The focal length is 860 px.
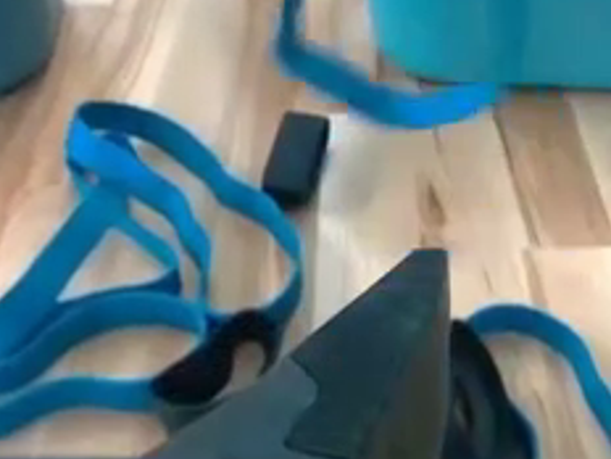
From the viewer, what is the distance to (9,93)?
1.545ft

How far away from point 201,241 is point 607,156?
0.20 m

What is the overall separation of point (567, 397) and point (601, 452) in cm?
2.5

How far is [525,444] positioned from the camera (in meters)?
0.28

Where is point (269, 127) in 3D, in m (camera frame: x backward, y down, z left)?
(-0.440, -0.051, 0.016)

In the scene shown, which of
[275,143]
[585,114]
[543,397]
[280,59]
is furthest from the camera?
[280,59]

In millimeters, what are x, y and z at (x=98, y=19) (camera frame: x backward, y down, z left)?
(-526, -124, 119)

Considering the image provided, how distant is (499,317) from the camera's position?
330 millimetres

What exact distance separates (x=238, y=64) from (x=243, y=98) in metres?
0.03

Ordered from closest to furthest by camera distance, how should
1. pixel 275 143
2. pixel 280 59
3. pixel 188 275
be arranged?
pixel 188 275 → pixel 275 143 → pixel 280 59

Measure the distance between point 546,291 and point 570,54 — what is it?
15.0 cm

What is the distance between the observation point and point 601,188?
1.280 ft

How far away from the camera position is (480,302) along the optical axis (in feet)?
1.14

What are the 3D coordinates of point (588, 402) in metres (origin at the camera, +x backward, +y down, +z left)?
(-0.306, 0.064, -0.103)

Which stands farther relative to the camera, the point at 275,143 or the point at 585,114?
the point at 585,114

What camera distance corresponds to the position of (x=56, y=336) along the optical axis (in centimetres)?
33.9

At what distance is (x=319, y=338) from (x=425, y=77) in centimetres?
39.8

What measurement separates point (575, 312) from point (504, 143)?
0.11m

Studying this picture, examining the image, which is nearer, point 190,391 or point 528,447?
point 528,447

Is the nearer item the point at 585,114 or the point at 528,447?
the point at 528,447

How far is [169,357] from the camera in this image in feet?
1.11

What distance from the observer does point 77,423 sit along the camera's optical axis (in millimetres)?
321

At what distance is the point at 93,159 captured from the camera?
0.39 metres
